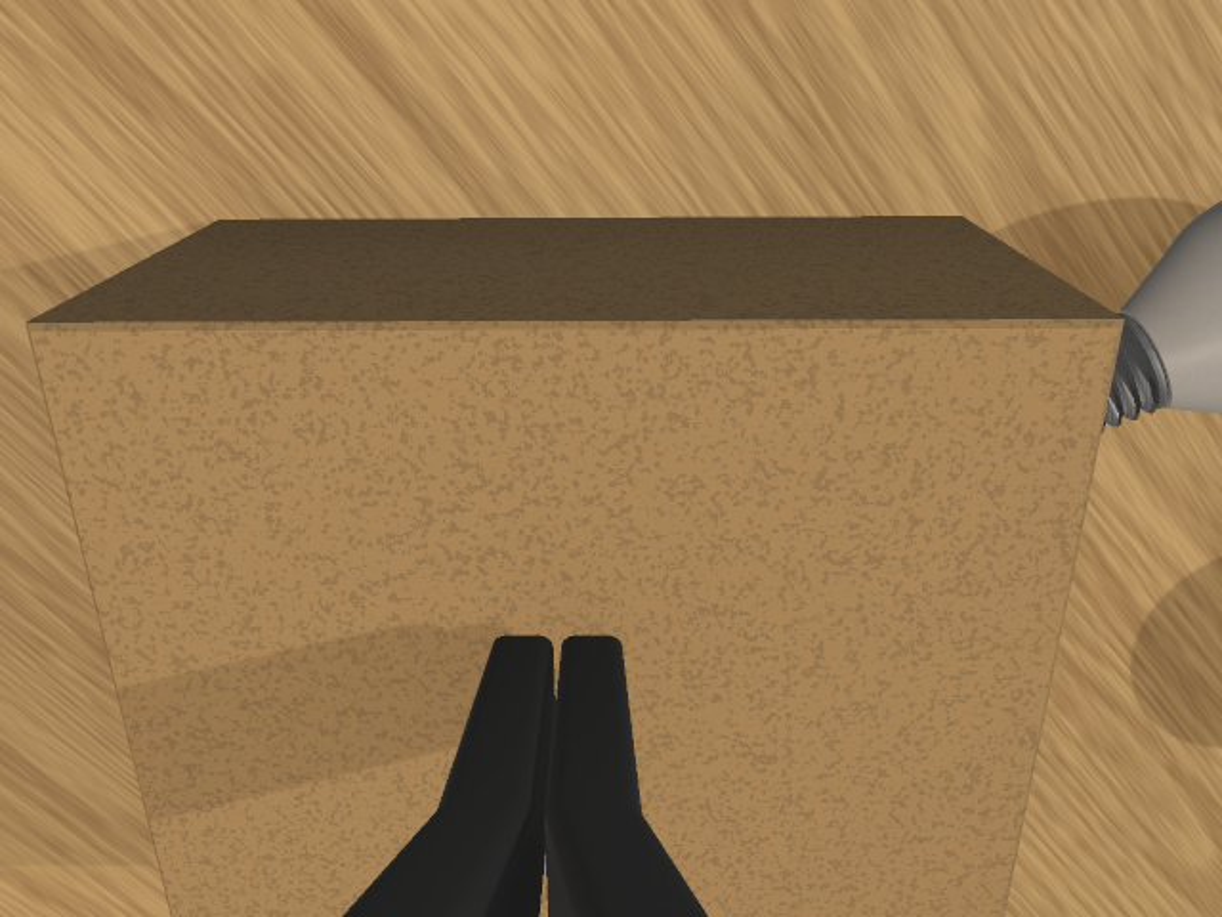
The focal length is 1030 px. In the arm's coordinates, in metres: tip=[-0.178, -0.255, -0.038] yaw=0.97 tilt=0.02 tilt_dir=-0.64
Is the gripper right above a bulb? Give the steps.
Bulb: pixel (1173, 329)
Spot straight below the gripper: (562, 655)
Error right in the image: about 0.090 m
Error up in the image: about 0.033 m
Image right, in the arm's axes = (cos(yaw), sin(yaw)) = (cos(0.97), sin(0.97)) = (0.565, 0.825)
Image up, in the arm's axes = (-sin(yaw), cos(yaw)) = (-0.825, 0.565)
Move = error right * image right + error up * image up = 0.090 * (0.565, 0.825) + 0.033 * (-0.825, 0.565) = (0.024, 0.093) m
Target = tip + move = (-0.178, -0.255) + (0.024, 0.093) = (-0.154, -0.162) m
Distance to move = sqrt(0.024^2 + 0.093^2) = 0.096 m
Lined up (within 0.02 m)? 0.096 >= 0.02, so no
